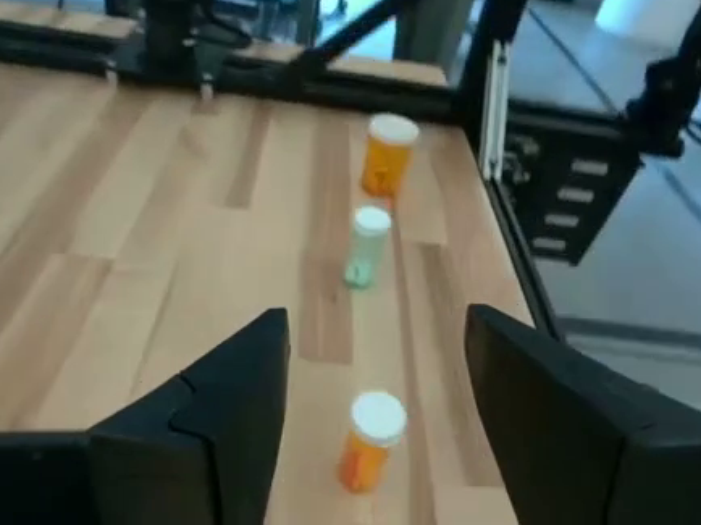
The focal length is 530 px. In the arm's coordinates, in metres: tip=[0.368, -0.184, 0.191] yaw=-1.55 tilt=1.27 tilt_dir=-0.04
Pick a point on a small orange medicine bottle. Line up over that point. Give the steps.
Small orange medicine bottle: at (378, 412)
Where the gripper would land: below the image
Gap right in the image ~ 0.038 m
Gap up in the image ~ 0.072 m
Image right, in the arm's axes = (cos(yaw), sin(yaw)) = (cos(-1.55), sin(-1.55)) = (0.021, -1.000)
Image up, in the arm's axes = (-sin(yaw), cos(yaw)) = (1.000, 0.021)
Move = gap right * image right + gap up * image up = 0.038 * (0.021, -1.000) + 0.072 * (1.000, 0.021) = (0.073, -0.036) m
New position = tip + move = (0.368, -0.184) + (0.073, -0.036) = (0.441, -0.220) m
Distance to move = sqrt(0.073**2 + (-0.036)**2) = 0.081 m
Lined up already (within 0.02 m)? 0.081 >= 0.02, so no
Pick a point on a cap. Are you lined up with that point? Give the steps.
Cap: at (372, 217)
Where the gripper would land: below the image
Gap right in the image ~ 0.043 m
Gap up in the image ~ 0.227 m
Image right, in the arm's axes = (cos(yaw), sin(yaw)) = (cos(-1.55), sin(-1.55)) = (0.021, -1.000)
Image up, in the arm's axes = (-sin(yaw), cos(yaw)) = (1.000, 0.021)
Move = gap right * image right + gap up * image up = 0.043 * (0.021, -1.000) + 0.227 * (1.000, 0.021) = (0.228, -0.038) m
New position = tip + move = (0.368, -0.184) + (0.228, -0.038) = (0.596, -0.222) m
Distance to move = sqrt(0.228**2 + (-0.038)**2) = 0.231 m
Lined up (within 0.02 m)? 0.231 >= 0.02, so no
